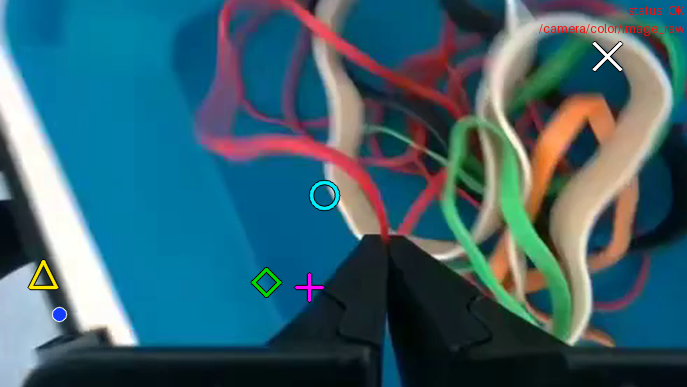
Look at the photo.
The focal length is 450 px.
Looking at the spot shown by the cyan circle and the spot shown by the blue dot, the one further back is the spot shown by the blue dot.
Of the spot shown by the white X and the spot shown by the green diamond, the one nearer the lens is the spot shown by the white X.
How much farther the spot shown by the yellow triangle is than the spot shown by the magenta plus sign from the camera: 50 millimeters.
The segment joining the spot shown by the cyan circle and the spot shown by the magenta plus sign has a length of 42 millimeters.
